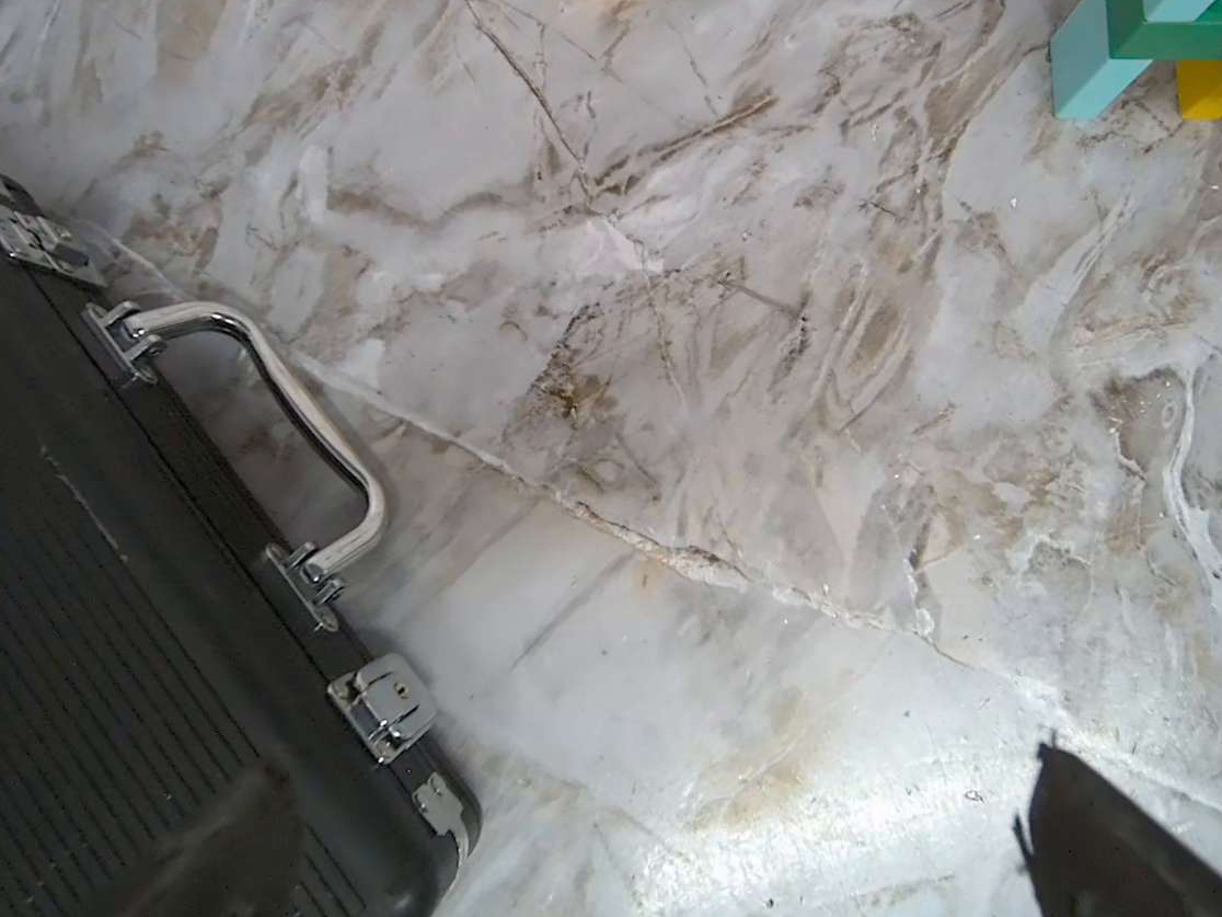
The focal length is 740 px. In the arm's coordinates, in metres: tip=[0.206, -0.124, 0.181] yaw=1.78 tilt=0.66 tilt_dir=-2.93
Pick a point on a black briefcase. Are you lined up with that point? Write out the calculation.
Black briefcase: at (29, 753)
Going straight down, the gripper lands at: (661, 621)
Offset right in the picture ≈ -0.174 m
Offset up in the picture ≈ -0.025 m
Picture right, in the arm's axes = (cos(yaw), sin(yaw)) = (cos(1.78), sin(1.78)) = (-0.208, 0.978)
Picture up, in the arm's axes = (-sin(yaw), cos(yaw)) = (-0.978, -0.208)
Move = offset right · picture right + offset up · picture up = -0.174 · (-0.208, 0.978) + (-0.025) · (-0.978, -0.208) = (0.061, -0.165) m
Goal = tip + move = (0.206, -0.124) + (0.061, -0.165) = (0.267, -0.289) m
Length of the move = √(0.061² + (-0.165)²) = 0.176 m
Lined up (within 0.02 m)? 0.176 ≥ 0.02, so no
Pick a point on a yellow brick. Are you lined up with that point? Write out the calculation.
Yellow brick: at (1203, 78)
Going straight down, the gripper lands at: (661, 621)
Offset right in the picture ≈ 0.201 m
Offset up in the picture ≈ 0.184 m
Picture right, in the arm's axes = (cos(yaw), sin(yaw)) = (cos(1.78), sin(1.78)) = (-0.208, 0.978)
Picture up, in the arm's axes = (-sin(yaw), cos(yaw)) = (-0.978, -0.208)
Move = offset right · picture right + offset up · picture up = 0.201 · (-0.208, 0.978) + 0.184 · (-0.978, -0.208) = (-0.222, 0.158) m
Goal = tip + move = (0.206, -0.124) + (-0.222, 0.158) = (-0.016, 0.034) m
Length of the move = √((-0.222)² + 0.158²) = 0.272 m
Lined up (within 0.02 m)? 0.272 ≥ 0.02, so no
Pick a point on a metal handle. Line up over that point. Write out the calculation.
Metal handle: at (138, 333)
Going straight down, the gripper lands at: (661, 621)
Offset right in the picture ≈ -0.186 m
Offset up in the picture ≈ 0.095 m
Picture right, in the arm's axes = (cos(yaw), sin(yaw)) = (cos(1.78), sin(1.78)) = (-0.208, 0.978)
Picture up, in the arm's axes = (-sin(yaw), cos(yaw)) = (-0.978, -0.208)
Move = offset right · picture right + offset up · picture up = -0.186 · (-0.208, 0.978) + 0.095 · (-0.978, -0.208) = (-0.054, -0.202) m
Goal = tip + move = (0.206, -0.124) + (-0.054, -0.202) = (0.152, -0.326) m
Length of the move = √((-0.054)² + (-0.202)²) = 0.209 m
Already lined up (within 0.02 m)? 0.209 ≥ 0.02, so no
